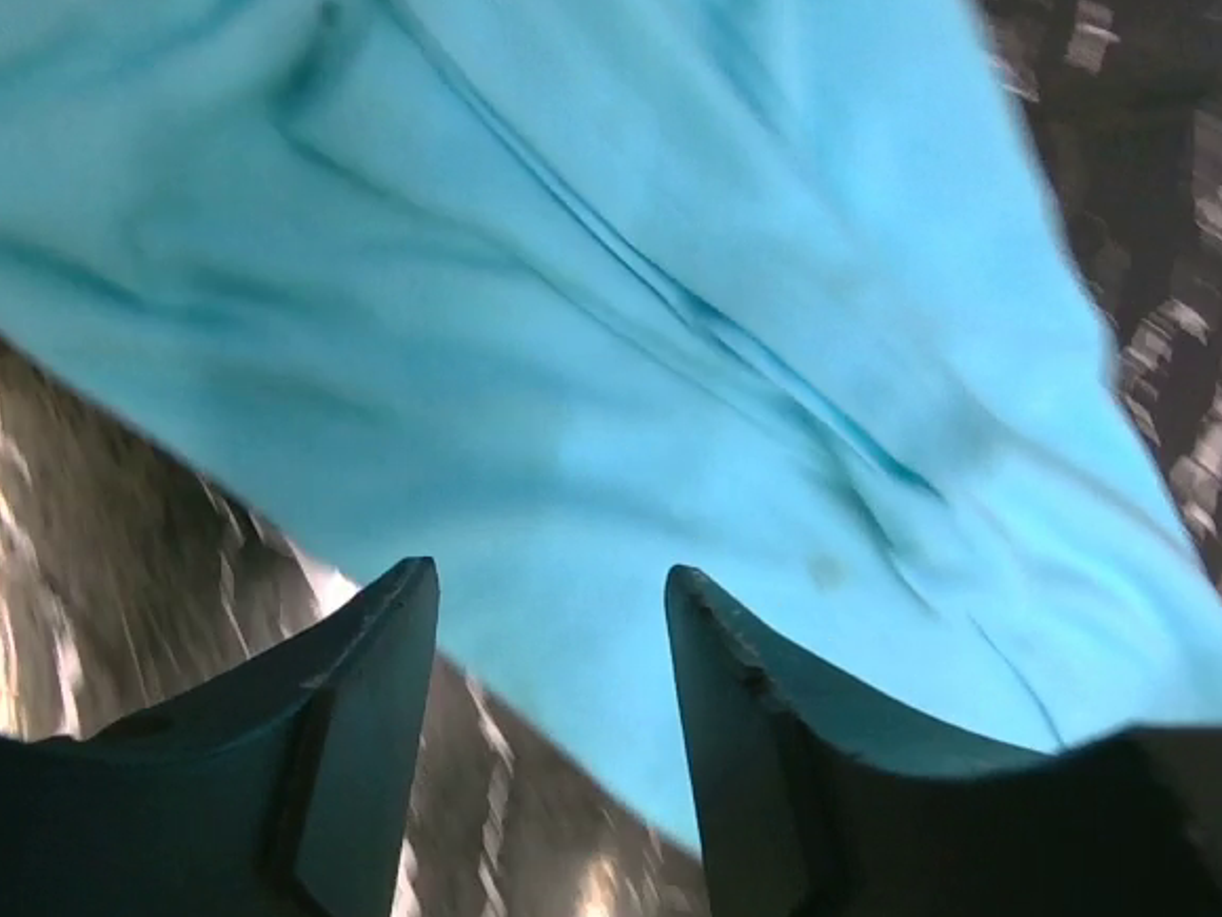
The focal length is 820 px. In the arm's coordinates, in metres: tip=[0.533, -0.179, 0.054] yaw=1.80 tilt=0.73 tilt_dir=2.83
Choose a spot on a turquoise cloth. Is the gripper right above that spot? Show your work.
Turquoise cloth: pixel (561, 281)
Spot straight below the gripper: (481, 527)
Gap right in the picture ≈ 0.019 m
Gap up in the picture ≈ 0.053 m
Picture right, in the arm's axes = (cos(yaw), sin(yaw)) = (cos(1.80), sin(1.80)) = (-0.227, 0.974)
Picture up, in the arm's axes = (-sin(yaw), cos(yaw)) = (-0.974, -0.227)
Move = gap right · picture right + gap up · picture up = 0.019 · (-0.227, 0.974) + 0.053 · (-0.974, -0.227) = (-0.056, 0.006) m
New position = tip + move = (0.533, -0.179) + (-0.056, 0.006) = (0.477, -0.173) m
Distance to move = √((-0.056)² + 0.006²) = 0.056 m
Lined up (within 0.02 m)? 0.056 ≥ 0.02, so no
